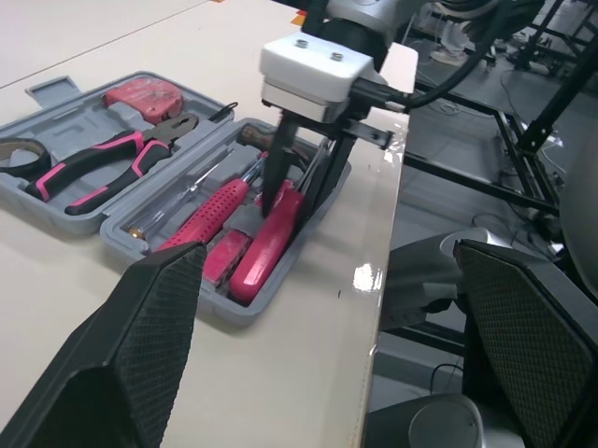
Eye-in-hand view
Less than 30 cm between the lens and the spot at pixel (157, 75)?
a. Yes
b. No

b

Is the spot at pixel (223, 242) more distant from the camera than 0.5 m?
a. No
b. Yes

a

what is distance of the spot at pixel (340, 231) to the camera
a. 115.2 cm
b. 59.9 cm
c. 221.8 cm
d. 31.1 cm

d

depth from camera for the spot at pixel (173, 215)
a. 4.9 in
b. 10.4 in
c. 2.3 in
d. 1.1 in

b

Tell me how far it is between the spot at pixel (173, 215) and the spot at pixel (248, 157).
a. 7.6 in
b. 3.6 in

b

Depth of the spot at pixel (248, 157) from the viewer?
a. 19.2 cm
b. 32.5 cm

b

